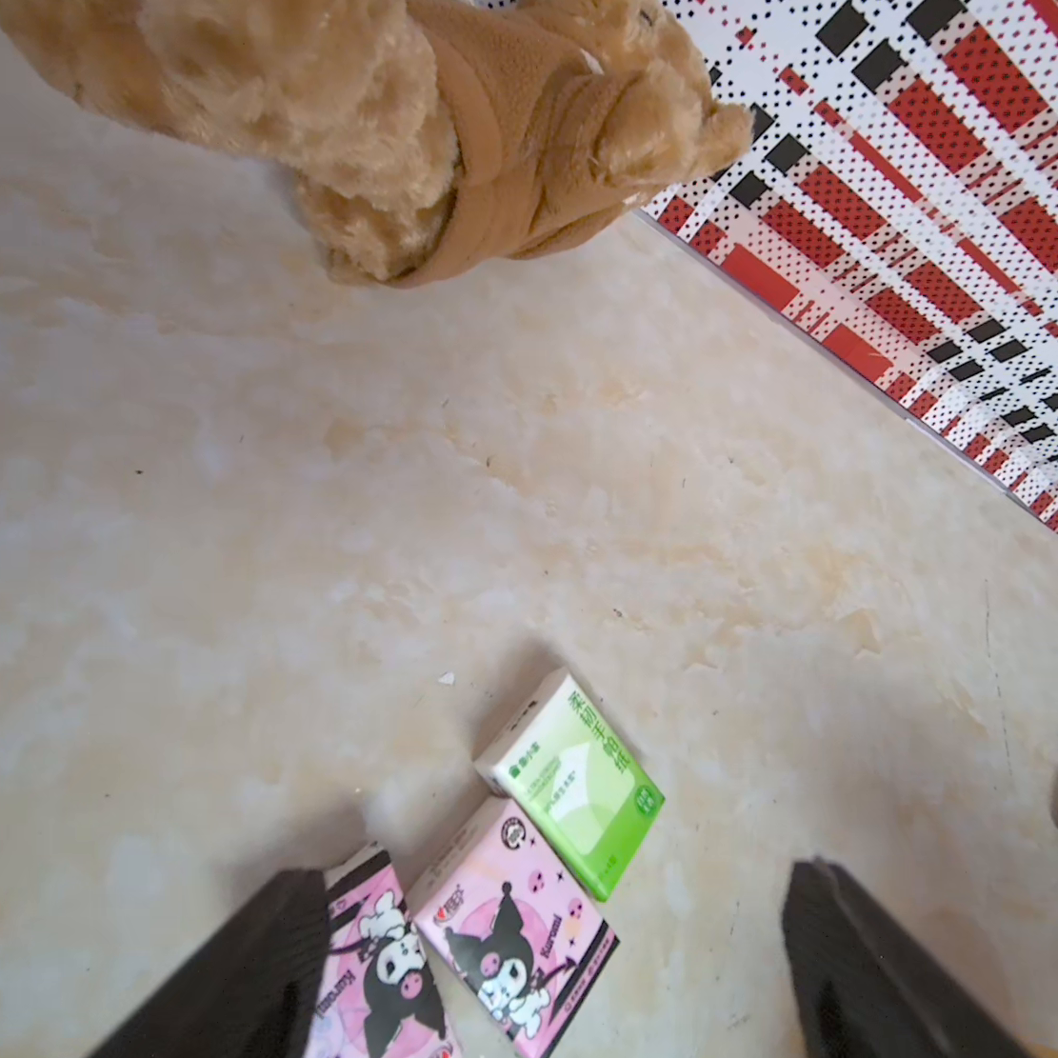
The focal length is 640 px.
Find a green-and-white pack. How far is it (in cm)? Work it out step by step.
Position in the image: (561, 763)
Edges: (518, 715), (638, 846)
Size in the image = sqrt((638 - 518)**2 + (846 - 715)**2) = 178 px
Physical size ~ 7.5 cm
Depth = focal length * physical size / size in the image = 640 * 7.5 / 178 = 27.0 cm
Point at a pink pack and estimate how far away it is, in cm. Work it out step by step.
Position in the image: (510, 921)
Edges: (450, 844), (579, 1006)
Size in the image = sqrt((579 - 450)**2 + (1006 - 844)**2) = 207 px
Physical size ~ 7.6 cm
Depth = focal length * physical size / size in the image = 640 * 7.6 / 207 = 23.5 cm
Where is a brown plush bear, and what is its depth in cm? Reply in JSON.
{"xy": [472, 131], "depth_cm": 23.9}
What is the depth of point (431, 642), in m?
0.28
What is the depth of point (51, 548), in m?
0.22
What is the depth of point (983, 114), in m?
0.39
